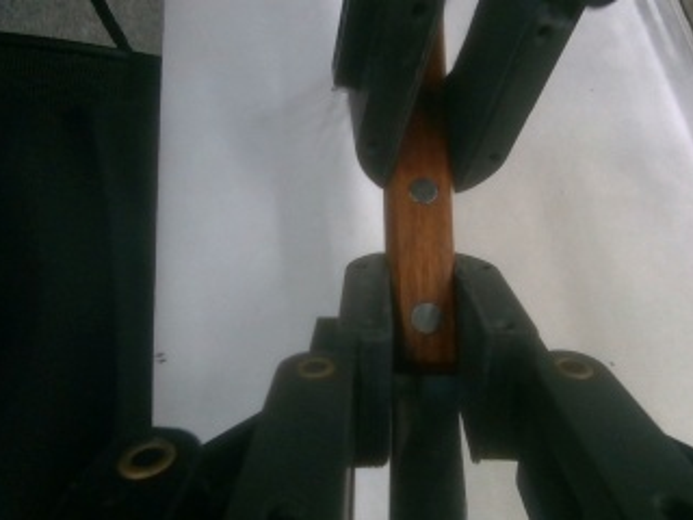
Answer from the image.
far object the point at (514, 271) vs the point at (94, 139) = The point at (94, 139).
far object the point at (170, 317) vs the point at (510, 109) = The point at (170, 317).
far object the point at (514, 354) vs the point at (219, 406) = The point at (219, 406).
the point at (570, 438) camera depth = 54 millimeters.
